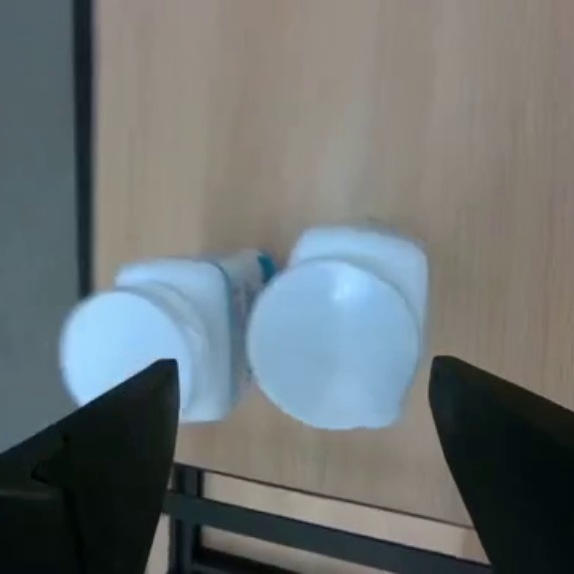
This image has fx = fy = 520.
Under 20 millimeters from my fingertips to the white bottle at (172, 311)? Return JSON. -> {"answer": false}
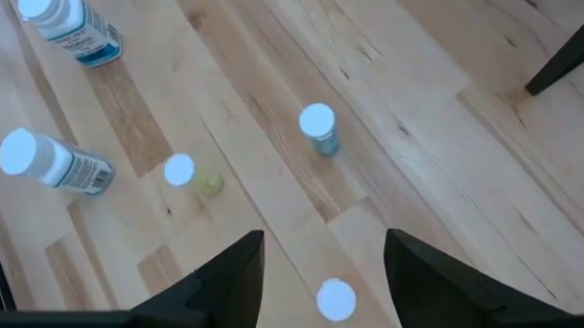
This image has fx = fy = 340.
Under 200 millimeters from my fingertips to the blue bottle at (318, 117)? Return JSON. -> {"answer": true}
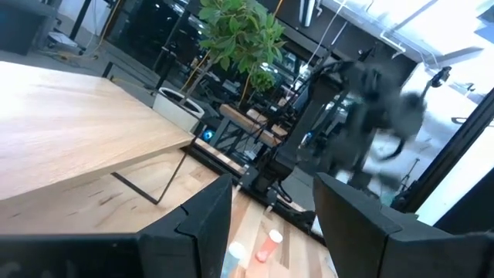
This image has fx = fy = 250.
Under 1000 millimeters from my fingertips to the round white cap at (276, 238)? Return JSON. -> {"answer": true}
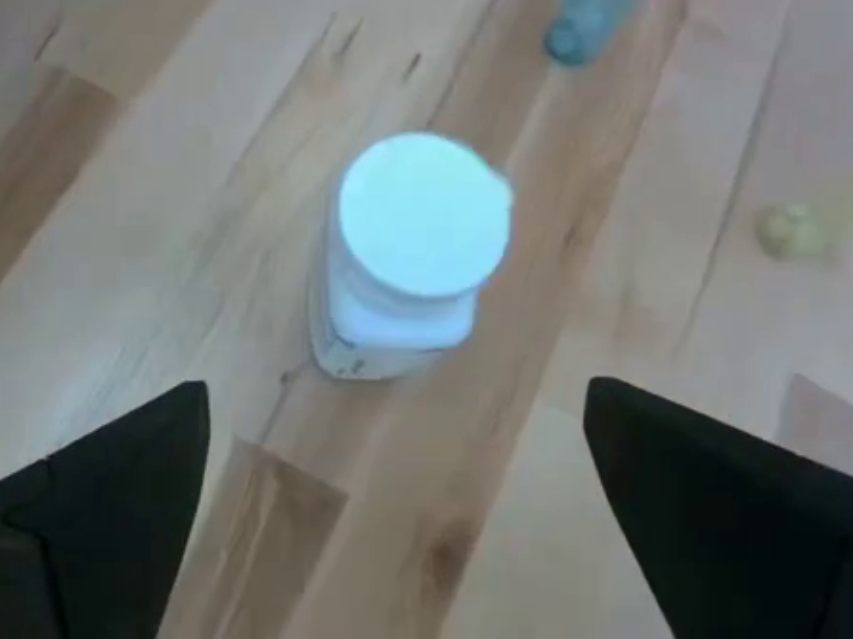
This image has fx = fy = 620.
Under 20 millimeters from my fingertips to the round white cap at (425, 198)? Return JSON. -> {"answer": false}
